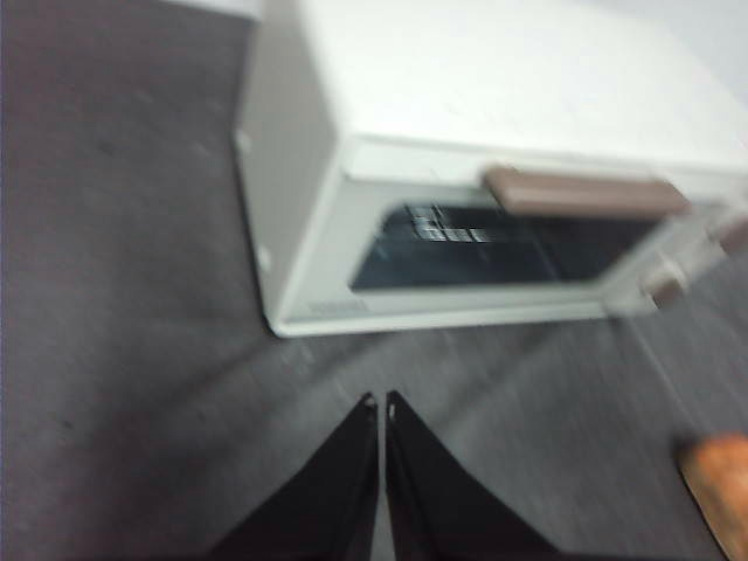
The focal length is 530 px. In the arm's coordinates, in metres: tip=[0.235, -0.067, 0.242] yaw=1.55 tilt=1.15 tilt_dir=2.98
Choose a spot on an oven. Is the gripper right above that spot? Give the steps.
Oven: at (492, 175)
Where the gripper would land: below the picture
Gap right in the picture: about 0.068 m
Gap up in the picture: about 0.156 m
Picture right, in the arm's axes = (cos(yaw), sin(yaw)) = (cos(1.55), sin(1.55)) = (0.021, 1.000)
Picture up, in the arm's axes = (-sin(yaw), cos(yaw)) = (-1.000, 0.021)
Move = gap right * picture right + gap up * picture up = 0.068 * (0.021, 1.000) + 0.156 * (-1.000, 0.021) = (-0.155, 0.071) m
Goal = tip + move = (0.235, -0.067) + (-0.155, 0.071) = (0.080, 0.004) m
Distance to move = sqrt((-0.155)^2 + 0.071^2) = 0.170 m
Lined up (within 0.02 m)? 0.170 >= 0.02, so no
